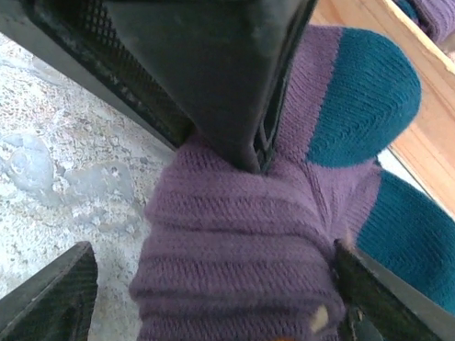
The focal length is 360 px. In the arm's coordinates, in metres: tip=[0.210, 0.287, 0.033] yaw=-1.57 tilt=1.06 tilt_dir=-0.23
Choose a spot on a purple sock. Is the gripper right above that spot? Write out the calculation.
Purple sock: at (234, 273)
Where the gripper would land: (212, 260)
Error right in the image ≈ -0.002 m
Error up in the image ≈ -0.006 m
Image right, in the arm's axes = (cos(yaw), sin(yaw)) = (cos(-1.57), sin(-1.57)) = (0.001, -1.000)
Image up, in the arm's axes = (-sin(yaw), cos(yaw)) = (1.000, 0.001)
Move = error right * image right + error up * image up = -0.002 * (0.001, -1.000) + (-0.006) * (1.000, 0.001) = (-0.006, 0.002) m
Goal = tip + move = (0.210, 0.287) + (-0.006, 0.002) = (0.204, 0.289) m
Distance to move = sqrt((-0.006)^2 + 0.002^2) = 0.006 m
Lined up (within 0.02 m)? 0.006 < 0.02, so yes
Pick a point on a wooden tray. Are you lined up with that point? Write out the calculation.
Wooden tray: at (447, 147)
Where the gripper would land: (212, 260)
Error right in the image ≈ 0.120 m
Error up in the image ≈ 0.061 m
Image right, in the arm's axes = (cos(yaw), sin(yaw)) = (cos(-1.57), sin(-1.57)) = (0.001, -1.000)
Image up, in the arm's axes = (-sin(yaw), cos(yaw)) = (1.000, 0.001)
Move = error right * image right + error up * image up = 0.120 * (0.001, -1.000) + 0.061 * (1.000, 0.001) = (0.061, -0.120) m
Goal = tip + move = (0.210, 0.287) + (0.061, -0.120) = (0.271, 0.167) m
Distance to move = sqrt(0.061^2 + (-0.120)^2) = 0.135 m
Lined up (within 0.02 m)? 0.135 >= 0.02, so no
